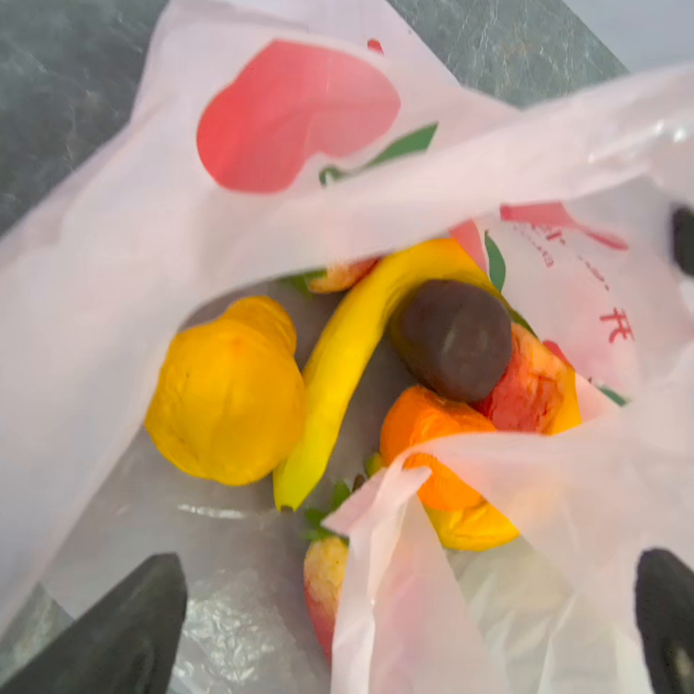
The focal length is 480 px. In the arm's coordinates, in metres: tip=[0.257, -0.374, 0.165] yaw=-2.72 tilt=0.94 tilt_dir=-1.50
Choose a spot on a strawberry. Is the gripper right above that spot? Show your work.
Strawberry: at (326, 584)
Where the gripper would land: (265, 550)
Error right in the image ≈ 0.021 m
Error up in the image ≈ -0.012 m
Image right, in the arm's axes = (cos(yaw), sin(yaw)) = (cos(-2.72), sin(-2.72)) = (-0.912, -0.409)
Image up, in the arm's axes = (-sin(yaw), cos(yaw)) = (0.409, -0.912)
Move = error right · image right + error up · image up = 0.021 · (-0.912, -0.409) + (-0.012) · (0.409, -0.912) = (-0.024, 0.002) m
Target = tip + move = (0.257, -0.374) + (-0.024, 0.002) = (0.233, -0.372) m
Distance to move = √((-0.024)² + 0.002²) = 0.024 m
Lined up (within 0.02 m)? 0.024 ≥ 0.02, so no
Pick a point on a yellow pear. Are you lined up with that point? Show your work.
Yellow pear: at (227, 393)
Where the gripper would land: (265, 550)
Error right in the image ≈ -0.029 m
Error up in the image ≈ 0.049 m
Image right, in the arm's axes = (cos(yaw), sin(yaw)) = (cos(-2.72), sin(-2.72)) = (-0.912, -0.409)
Image up, in the arm's axes = (-sin(yaw), cos(yaw)) = (0.409, -0.912)
Move = error right · image right + error up · image up = -0.029 · (-0.912, -0.409) + 0.049 · (0.409, -0.912) = (0.046, -0.033) m
Target = tip + move = (0.257, -0.374) + (0.046, -0.033) = (0.303, -0.407) m
Distance to move = √(0.046² + (-0.033)²) = 0.057 m
Lined up (within 0.02 m)? 0.057 ≥ 0.02, so no
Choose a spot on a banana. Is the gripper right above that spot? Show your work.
Banana: at (351, 348)
Where the gripper would land: (265, 550)
Error right in the image ≈ 0.025 m
Error up in the image ≈ 0.081 m
Image right, in the arm's axes = (cos(yaw), sin(yaw)) = (cos(-2.72), sin(-2.72)) = (-0.912, -0.409)
Image up, in the arm's axes = (-sin(yaw), cos(yaw)) = (0.409, -0.912)
Move = error right · image right + error up · image up = 0.025 · (-0.912, -0.409) + 0.081 · (0.409, -0.912) = (0.010, -0.084) m
Target = tip + move = (0.257, -0.374) + (0.010, -0.084) = (0.267, -0.458) m
Distance to move = √(0.010² + (-0.084)²) = 0.085 m
Lined up (within 0.02 m)? 0.085 ≥ 0.02, so no
